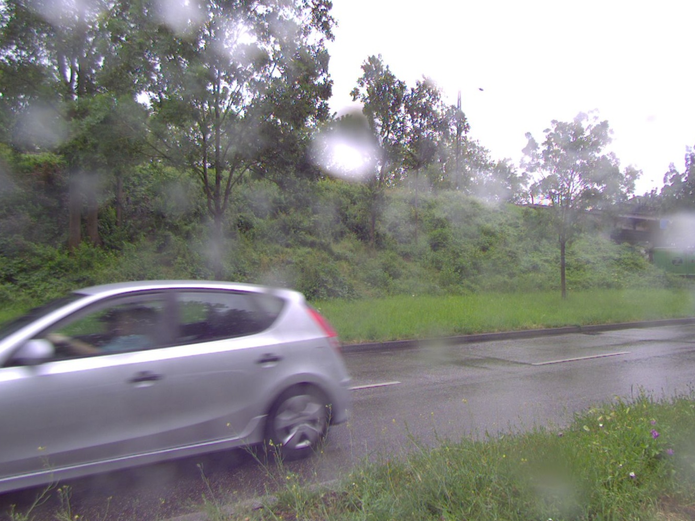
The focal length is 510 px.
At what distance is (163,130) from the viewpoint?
1114 centimetres

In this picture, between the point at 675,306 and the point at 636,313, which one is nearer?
the point at 636,313

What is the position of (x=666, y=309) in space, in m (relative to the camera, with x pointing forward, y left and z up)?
(18.44, -11.20, -1.65)

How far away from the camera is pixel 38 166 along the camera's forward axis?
63.0ft

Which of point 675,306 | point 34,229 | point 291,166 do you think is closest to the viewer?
point 291,166

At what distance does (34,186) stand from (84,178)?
3.30 metres

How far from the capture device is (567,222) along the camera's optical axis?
19.8 metres

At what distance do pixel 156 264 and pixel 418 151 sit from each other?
14.3 metres

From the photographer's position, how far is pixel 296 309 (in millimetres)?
5991

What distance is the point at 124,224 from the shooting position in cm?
1874

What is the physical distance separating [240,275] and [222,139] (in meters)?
6.57

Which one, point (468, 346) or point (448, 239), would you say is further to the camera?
point (448, 239)

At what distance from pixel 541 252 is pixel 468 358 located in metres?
18.0

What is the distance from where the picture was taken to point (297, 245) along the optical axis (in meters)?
21.0

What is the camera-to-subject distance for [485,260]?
26024 millimetres

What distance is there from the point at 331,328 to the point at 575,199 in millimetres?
18028

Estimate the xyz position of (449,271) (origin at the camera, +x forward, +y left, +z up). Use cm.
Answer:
(2239, -439, -45)

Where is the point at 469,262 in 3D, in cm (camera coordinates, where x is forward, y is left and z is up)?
(2328, -547, -9)

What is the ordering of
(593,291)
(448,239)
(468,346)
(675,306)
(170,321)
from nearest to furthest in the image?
(170,321)
(468,346)
(675,306)
(593,291)
(448,239)

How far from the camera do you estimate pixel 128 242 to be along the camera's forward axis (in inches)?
691

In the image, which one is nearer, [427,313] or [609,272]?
[427,313]

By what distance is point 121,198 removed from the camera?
18826 mm

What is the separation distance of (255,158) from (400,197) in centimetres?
1878
